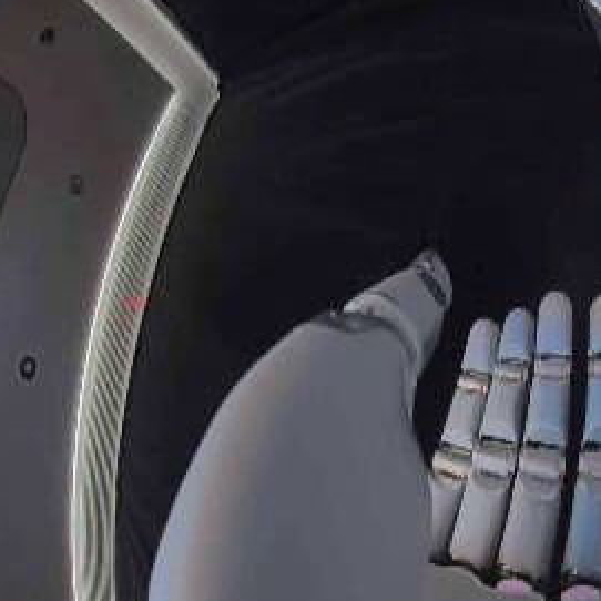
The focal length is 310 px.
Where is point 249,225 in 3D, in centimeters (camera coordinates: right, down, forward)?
(-16.3, -19.1, 96.8)

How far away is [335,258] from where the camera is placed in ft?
2.344

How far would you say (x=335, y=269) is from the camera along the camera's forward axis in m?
0.701

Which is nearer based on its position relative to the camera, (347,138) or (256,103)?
(347,138)

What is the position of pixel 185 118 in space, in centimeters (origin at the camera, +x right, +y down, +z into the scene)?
(-65.0, -79.3, 155.4)

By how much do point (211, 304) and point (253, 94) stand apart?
92.9 centimetres

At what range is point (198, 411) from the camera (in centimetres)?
82.4

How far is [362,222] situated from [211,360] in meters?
0.502

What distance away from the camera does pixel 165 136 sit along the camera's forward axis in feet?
4.789

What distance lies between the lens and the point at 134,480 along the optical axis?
936mm

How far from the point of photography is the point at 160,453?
2.865 ft

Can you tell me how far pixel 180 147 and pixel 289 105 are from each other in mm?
657

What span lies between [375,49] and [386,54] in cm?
7.3

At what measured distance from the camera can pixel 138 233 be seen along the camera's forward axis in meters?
1.276

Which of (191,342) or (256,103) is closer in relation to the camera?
(191,342)

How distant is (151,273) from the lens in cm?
127.0

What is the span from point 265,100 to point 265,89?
0.312 feet

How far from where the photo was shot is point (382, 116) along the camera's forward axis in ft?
2.715

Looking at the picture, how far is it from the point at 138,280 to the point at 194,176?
1.491 feet

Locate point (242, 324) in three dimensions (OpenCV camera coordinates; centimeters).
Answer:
(-15.5, 4.8, 81.7)
